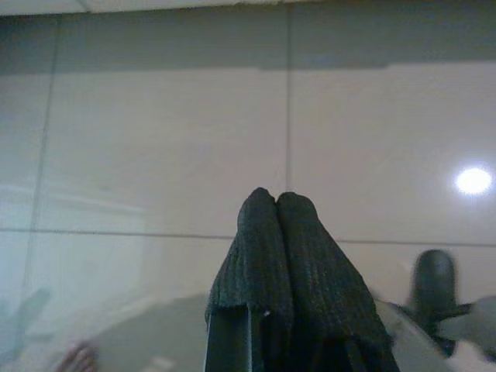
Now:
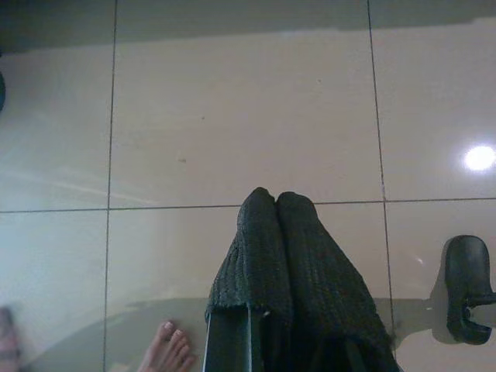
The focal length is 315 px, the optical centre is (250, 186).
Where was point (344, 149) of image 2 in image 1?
[252, 185]
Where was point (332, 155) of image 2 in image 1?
[240, 191]
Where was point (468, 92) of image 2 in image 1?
[376, 136]
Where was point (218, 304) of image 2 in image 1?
on the gripper
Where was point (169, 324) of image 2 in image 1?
[76, 345]
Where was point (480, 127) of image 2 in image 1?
[384, 171]
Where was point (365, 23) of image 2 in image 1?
[284, 63]
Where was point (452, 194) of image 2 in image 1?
[353, 237]
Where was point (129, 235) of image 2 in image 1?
[51, 255]
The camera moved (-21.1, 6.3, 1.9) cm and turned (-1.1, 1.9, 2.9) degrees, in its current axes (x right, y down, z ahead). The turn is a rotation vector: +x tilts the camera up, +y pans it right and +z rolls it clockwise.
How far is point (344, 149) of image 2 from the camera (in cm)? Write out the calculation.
Same point in image 1: (252, 185)
Lens distortion: small
Without the rotation = (252, 185) rotated by (1.1, -1.9, -2.9) degrees = (241, 179)
Disparity in x = 241 - 344 = -103 px
Pixels from centre = 241 - 250 = -9 px
Depth = (focal length × move right - pixels from centre × move ahead) / disparity = (315 × (-21.1) - (-9) × 1.9) / (-103) = (-6646.5 - (-17.1)) / (-103) = -6629.4 / (-103) = 64.4 cm
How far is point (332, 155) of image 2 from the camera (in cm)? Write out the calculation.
Same point in image 1: (240, 191)
Lens distortion: small
Without the rotation = (240, 191) rotated by (1.1, -1.9, -2.9) degrees = (230, 186)
Disparity in x = 230 - 332 = -102 px
Pixels from centre = 230 - 250 = -20 px
Depth = (focal length × move right - pixels from centre × move ahead) / disparity = (315 × (-21.1) - (-20) × 1.9) / (-102) = (-6646.5 - (-38)) / (-102) = -6608.5 / (-102) = 64.8 cm
